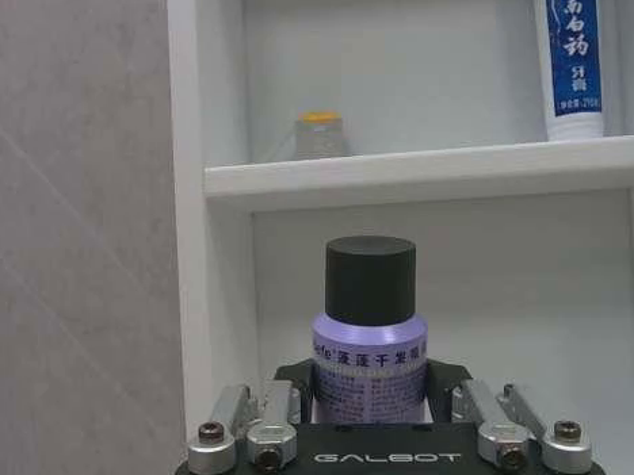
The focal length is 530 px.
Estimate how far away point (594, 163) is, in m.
0.278
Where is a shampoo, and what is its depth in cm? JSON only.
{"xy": [369, 336], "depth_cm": 18.1}
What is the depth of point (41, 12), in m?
0.438
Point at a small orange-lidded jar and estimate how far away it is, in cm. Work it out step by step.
Pixel: (320, 136)
Edges: (293, 137), (344, 133)
Span in the image = √((344 − 293)² + (137 − 133)²) = 51 px
Real span ≈ 3.4 cm
Depth = focal length × real span ÷ span in the image = 530 × 3.4 ÷ 51 = 35.3 cm
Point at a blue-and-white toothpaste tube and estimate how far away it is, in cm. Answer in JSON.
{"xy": [569, 31], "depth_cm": 32.5}
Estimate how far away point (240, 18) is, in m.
0.390
